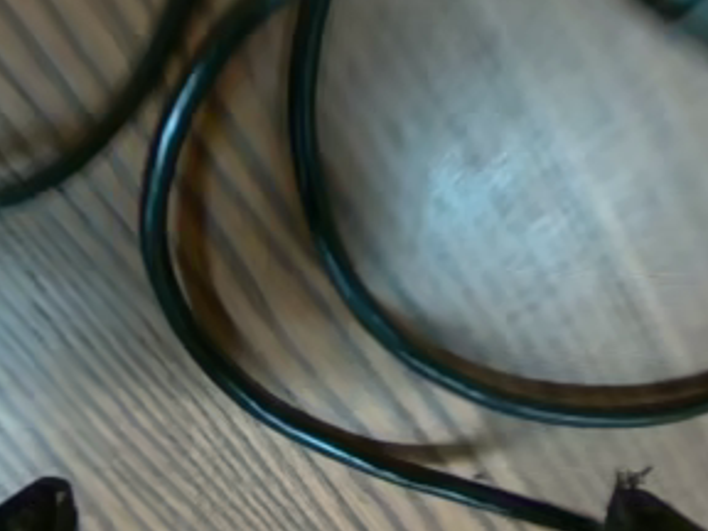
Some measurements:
Q1. Need depth of the point at (576, 129) from the camera. Report lengths in centimeters.
A1. 15

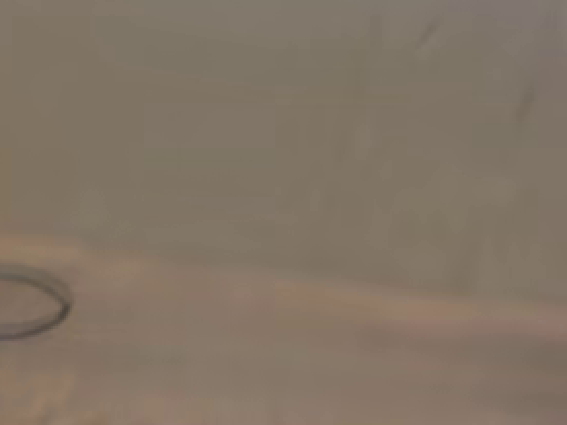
Q2. Need depth of the point at (105, 124) from the camera. Report lengths in centimeters.
A2. 59

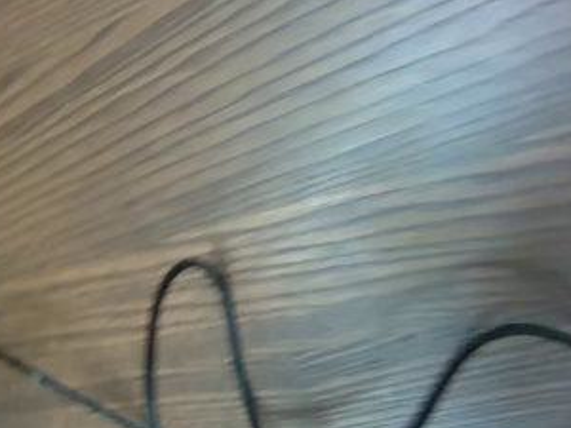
Q3. Need depth of the point at (374, 259) from the camera. Report lengths in centimeters.
A3. 30

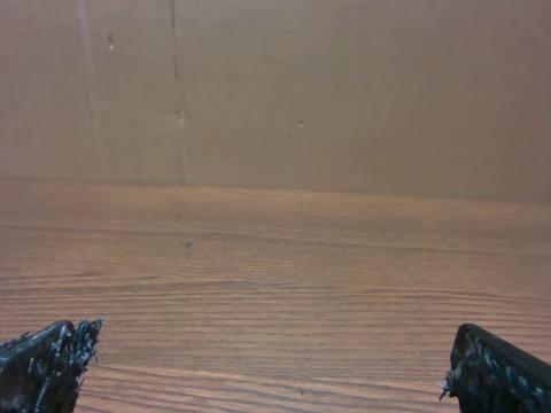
Q4. Need depth of the point at (501, 231) from the camera. Report lengths in centimeters.
A4. 53

